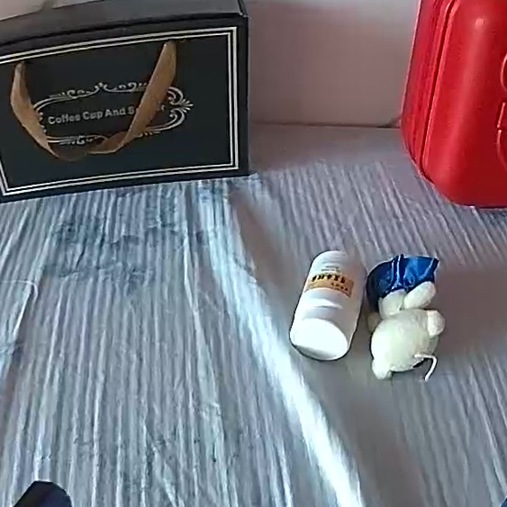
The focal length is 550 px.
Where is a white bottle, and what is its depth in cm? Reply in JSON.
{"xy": [325, 321], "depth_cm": 38.9}
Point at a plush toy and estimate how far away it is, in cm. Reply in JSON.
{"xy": [405, 329], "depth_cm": 38.0}
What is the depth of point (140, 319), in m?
0.438
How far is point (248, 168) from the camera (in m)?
0.583
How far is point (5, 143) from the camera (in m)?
0.487
